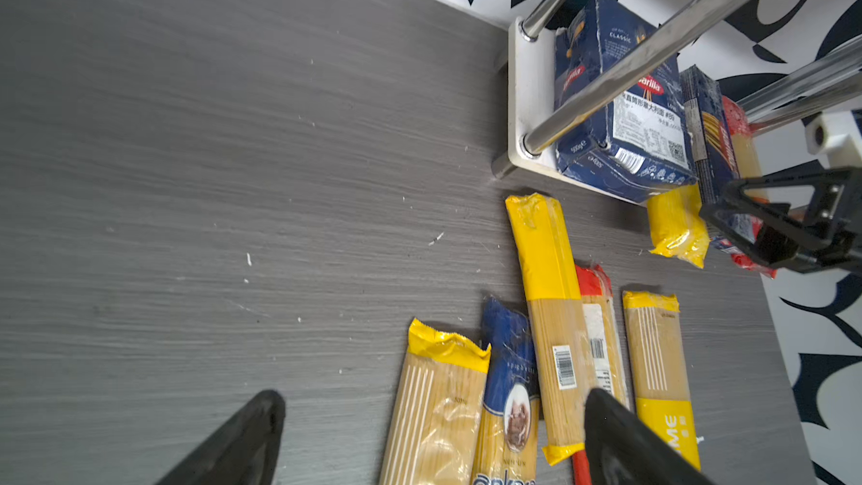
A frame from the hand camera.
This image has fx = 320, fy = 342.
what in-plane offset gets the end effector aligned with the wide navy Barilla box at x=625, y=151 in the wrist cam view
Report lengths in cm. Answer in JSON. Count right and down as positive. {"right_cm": 20.4, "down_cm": -0.2}
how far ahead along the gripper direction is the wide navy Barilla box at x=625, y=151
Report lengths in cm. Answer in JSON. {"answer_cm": 26.4}
